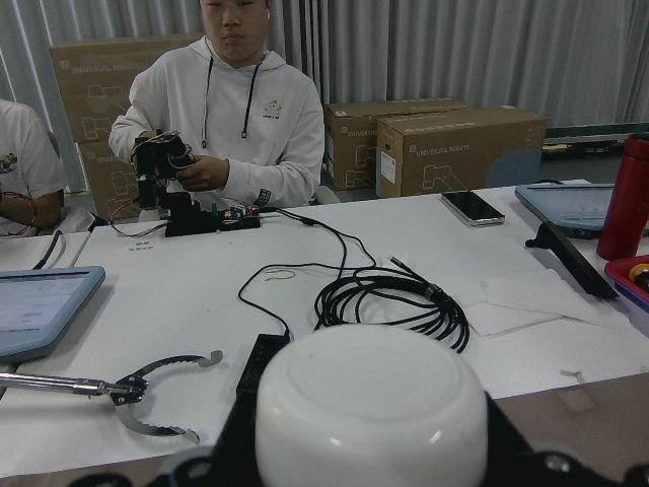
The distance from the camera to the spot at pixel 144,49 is 2.439m.
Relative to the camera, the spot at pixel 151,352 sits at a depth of 0.667m.
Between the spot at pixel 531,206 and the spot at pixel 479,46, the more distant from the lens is the spot at pixel 479,46.
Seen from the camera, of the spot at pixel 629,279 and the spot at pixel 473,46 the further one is the spot at pixel 473,46.
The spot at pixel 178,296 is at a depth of 0.788m.
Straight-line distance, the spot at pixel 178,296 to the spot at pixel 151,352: 0.138m.
